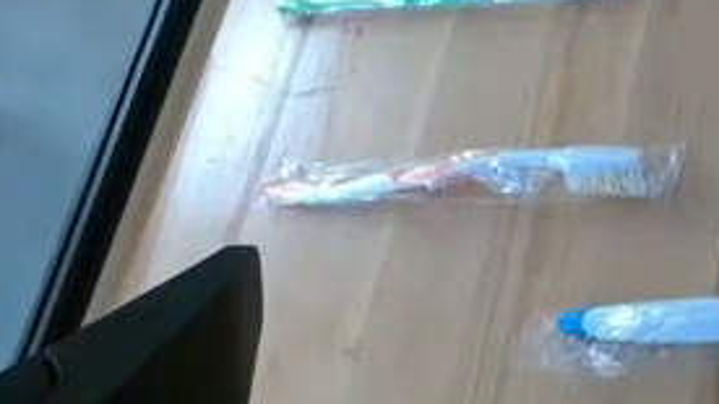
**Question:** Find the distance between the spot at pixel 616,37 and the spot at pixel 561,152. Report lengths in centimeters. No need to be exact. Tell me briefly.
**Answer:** roughly 5 centimetres

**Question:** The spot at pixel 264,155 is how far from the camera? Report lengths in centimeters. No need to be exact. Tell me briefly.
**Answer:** Approximately 42 centimetres.

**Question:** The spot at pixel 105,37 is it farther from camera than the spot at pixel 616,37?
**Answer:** yes

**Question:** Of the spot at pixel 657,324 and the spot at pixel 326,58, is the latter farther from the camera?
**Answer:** yes

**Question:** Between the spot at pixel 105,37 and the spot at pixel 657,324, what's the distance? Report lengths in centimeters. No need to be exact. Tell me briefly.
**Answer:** Roughly 220 centimetres in a straight line.

